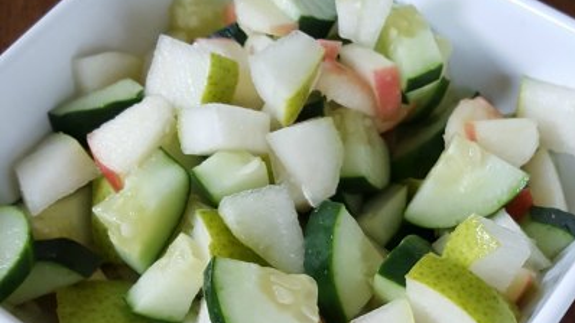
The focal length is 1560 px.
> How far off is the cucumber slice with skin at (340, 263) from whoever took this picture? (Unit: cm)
38.6 cm
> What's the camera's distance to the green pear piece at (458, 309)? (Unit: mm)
373 mm
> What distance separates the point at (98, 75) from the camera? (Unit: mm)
434 mm
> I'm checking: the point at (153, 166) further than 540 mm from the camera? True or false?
False
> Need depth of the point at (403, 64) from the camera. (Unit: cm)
42.7 cm
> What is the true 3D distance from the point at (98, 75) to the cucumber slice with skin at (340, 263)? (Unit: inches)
3.9 in
